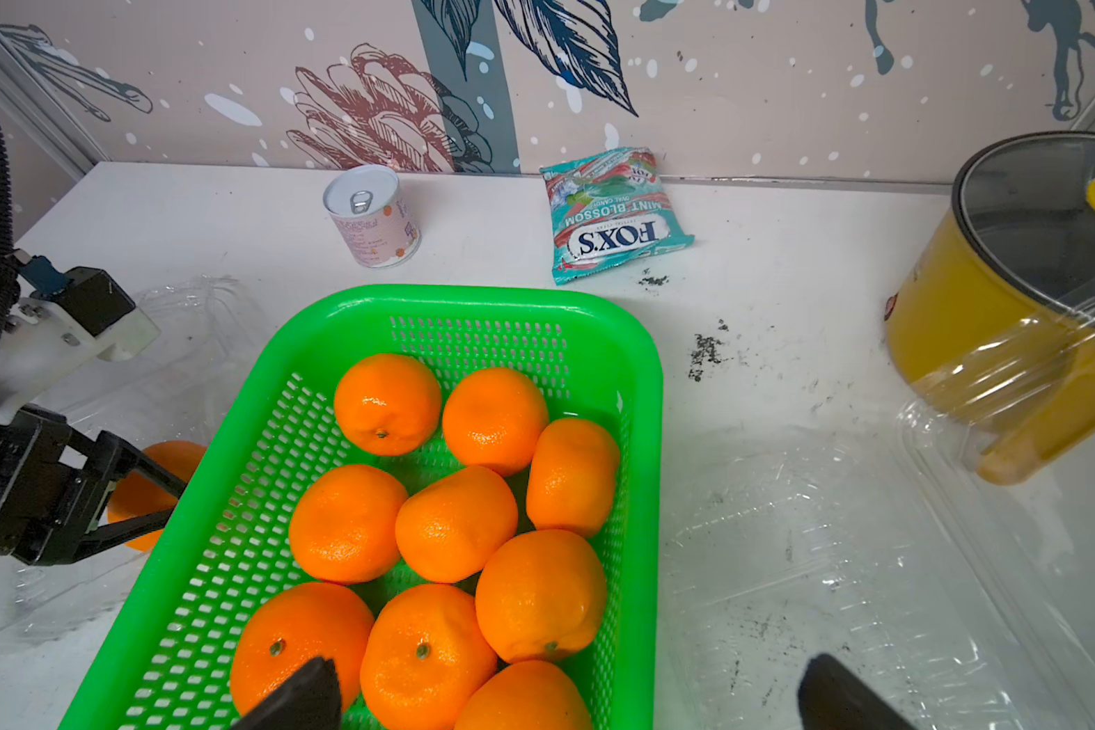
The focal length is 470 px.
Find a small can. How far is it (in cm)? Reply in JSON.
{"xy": [361, 198], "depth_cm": 45.6}
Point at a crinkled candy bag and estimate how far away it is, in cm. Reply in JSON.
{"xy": [617, 224], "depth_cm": 45.3}
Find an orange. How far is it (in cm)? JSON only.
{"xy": [431, 659], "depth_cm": 25.1}
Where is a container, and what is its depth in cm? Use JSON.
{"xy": [1048, 314], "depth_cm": 25.4}
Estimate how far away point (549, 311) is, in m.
0.322
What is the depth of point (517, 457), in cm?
32.3
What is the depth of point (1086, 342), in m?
0.243
